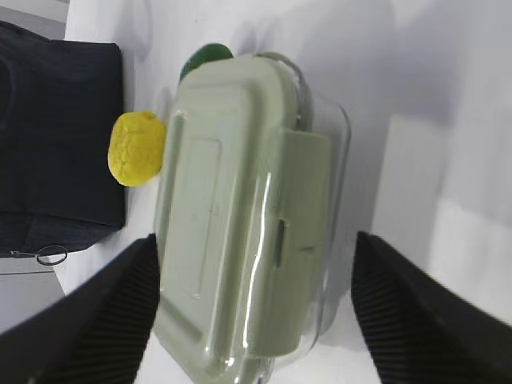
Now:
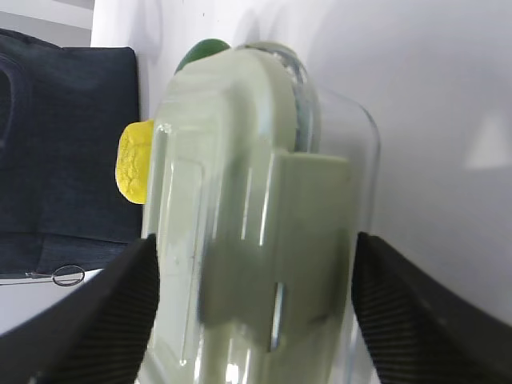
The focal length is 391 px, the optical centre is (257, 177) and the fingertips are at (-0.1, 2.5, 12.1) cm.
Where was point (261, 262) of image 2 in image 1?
[272, 206]
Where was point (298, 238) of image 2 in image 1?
[298, 190]
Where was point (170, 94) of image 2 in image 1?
[188, 87]
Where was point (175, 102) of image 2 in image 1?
[193, 94]
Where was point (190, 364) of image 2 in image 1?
[207, 294]
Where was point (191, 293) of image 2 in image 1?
[208, 237]
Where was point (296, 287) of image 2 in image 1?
[295, 225]
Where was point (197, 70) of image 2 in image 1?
[215, 70]
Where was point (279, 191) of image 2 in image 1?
[286, 157]
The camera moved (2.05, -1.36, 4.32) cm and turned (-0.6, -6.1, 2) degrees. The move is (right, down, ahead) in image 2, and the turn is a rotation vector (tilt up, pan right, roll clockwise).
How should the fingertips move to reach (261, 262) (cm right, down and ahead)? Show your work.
Same point in image 1: (272, 206)
Lens distortion: small
With the camera's turn undone = (272, 206) rotated by (0.6, 6.1, -2) degrees = (315, 201)
Disparity in y = 201 - 262 = -61 px
Pixels from centre = 201 - 177 = 24 px
Depth = (focal length * move down - pixels from centre * move ahead) / disparity = (391 * (-1.36) - 24 * 4.32) / (-61) = (-531.76 - 103.68) / (-61) = -635.44 / (-61) = 10.4 cm
Right of the camera = (x - centre x) * depth / focal length = (261 - 257) * 10.4 / 391 = 0.1 cm
Down from the camera = (y - centre y) * depth / focal length = (262 - 177) * 10.4 / 391 = 2.3 cm
From the fingertips = (right, down, depth) - fingertips = (0.1, 2.3, 10.4) - (-0.1, 2.5, 12.1) = (0.2, -0.2, -1.7) cm
Between the fingers? yes
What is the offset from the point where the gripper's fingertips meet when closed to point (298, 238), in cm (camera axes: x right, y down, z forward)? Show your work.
Same point in image 1: (298, 190)
Lens distortion: small
With the camera's turn undone = (298, 190) rotated by (0.6, 6.1, -2) degrees = (341, 184)
Disparity in y = 184 - 238 = -54 px
Pixels from centre = 184 - 177 = 7 px
Depth = (focal length * move down - pixels from centre * move ahead) / disparity = (391 * (-1.36) - 7 * 4.32) / (-54) = (-531.76 - 30.24) / (-54) = -562 / (-54) = 10.4 cm
Right of the camera = (x - centre x) * depth / focal length = (298 - 257) * 10.4 / 391 = 1.1 cm
Down from the camera = (y - centre y) * depth / focal length = (238 - 177) * 10.4 / 391 = 1.6 cm
From the fingertips = (right, down, depth) - fingertips = (1.1, 1.6, 10.4) - (-0.1, 2.5, 12.1) = (1.2, -0.9, -1.7) cm
Between the fingers? maybe
